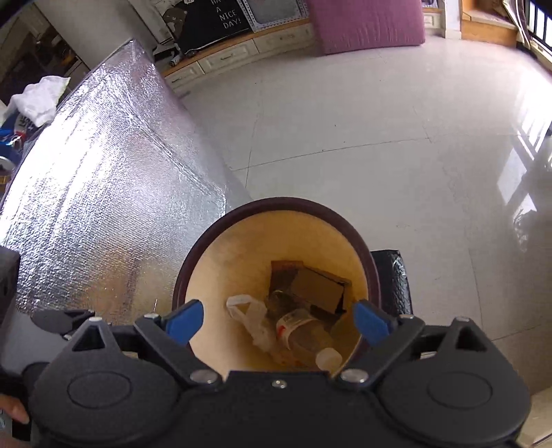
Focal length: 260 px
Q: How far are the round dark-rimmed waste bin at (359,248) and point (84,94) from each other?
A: 16.0 inches
